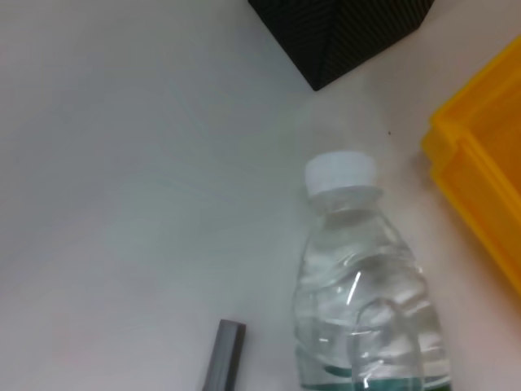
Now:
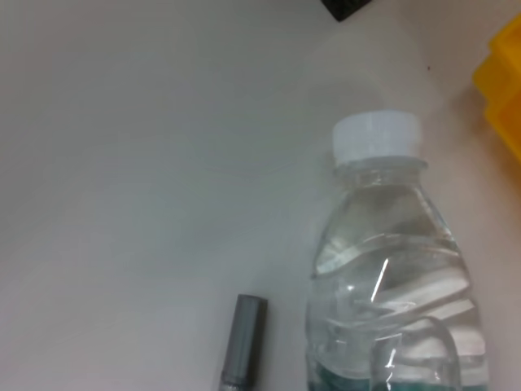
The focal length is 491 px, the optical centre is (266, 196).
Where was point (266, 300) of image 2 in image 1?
[244, 325]
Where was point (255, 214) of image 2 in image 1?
[238, 250]
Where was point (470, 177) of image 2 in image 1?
[422, 225]
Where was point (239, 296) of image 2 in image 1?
[221, 320]
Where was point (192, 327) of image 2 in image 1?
[178, 347]
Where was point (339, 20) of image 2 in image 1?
[315, 90]
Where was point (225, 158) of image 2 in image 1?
[215, 200]
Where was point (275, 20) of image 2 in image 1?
[262, 87]
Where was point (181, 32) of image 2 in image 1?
[181, 93]
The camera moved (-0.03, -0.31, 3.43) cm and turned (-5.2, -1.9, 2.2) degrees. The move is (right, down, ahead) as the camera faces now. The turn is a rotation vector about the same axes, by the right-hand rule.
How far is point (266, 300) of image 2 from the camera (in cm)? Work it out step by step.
Same point in image 1: (244, 325)
Lens distortion: small
With the camera's turn undone = (244, 325) rotated by (5.2, 1.9, -2.2) degrees = (265, 279)
Disparity in y = 279 - 300 = -21 px
Pixels from centre = 279 - 196 = 83 px
Depth = (focal length · move down - pixels from centre · move ahead) / disparity = (491 · (-0.31) - 83 · 3.43) / (-21) = (-152.21 - 284.69) / (-21) = -436.9 / (-21) = 20.8 cm
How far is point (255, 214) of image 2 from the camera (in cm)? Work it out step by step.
Same point in image 1: (238, 250)
Lens distortion: small
With the camera's turn undone = (238, 250) rotated by (5.2, 1.9, -2.2) degrees = (256, 206)
Disparity in y = 206 - 214 = -8 px, too small to triangulate
Depth by eye ≈ 20.7 cm
